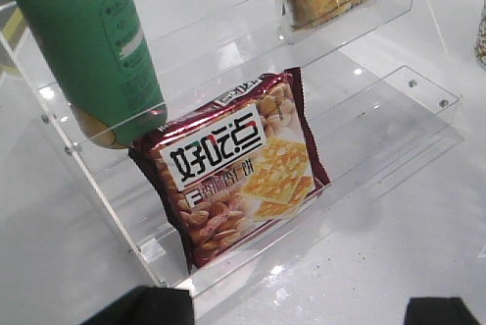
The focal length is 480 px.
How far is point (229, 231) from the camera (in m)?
0.39
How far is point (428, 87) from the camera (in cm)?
55.8
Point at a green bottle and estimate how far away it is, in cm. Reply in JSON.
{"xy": [91, 39], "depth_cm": 29.7}
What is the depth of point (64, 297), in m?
0.41
